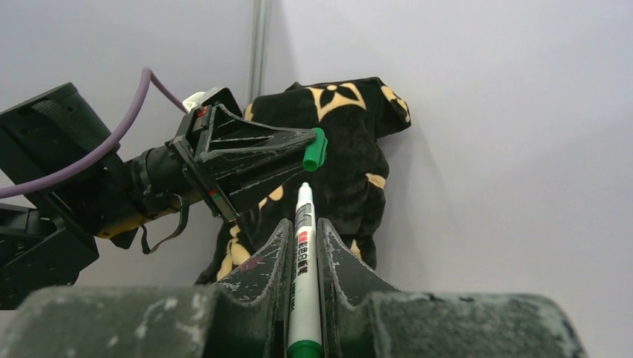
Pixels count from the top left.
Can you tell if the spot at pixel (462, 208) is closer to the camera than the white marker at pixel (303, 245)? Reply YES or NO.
NO
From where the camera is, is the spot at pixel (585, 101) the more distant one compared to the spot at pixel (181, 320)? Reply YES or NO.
YES
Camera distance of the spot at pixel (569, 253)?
59 centimetres
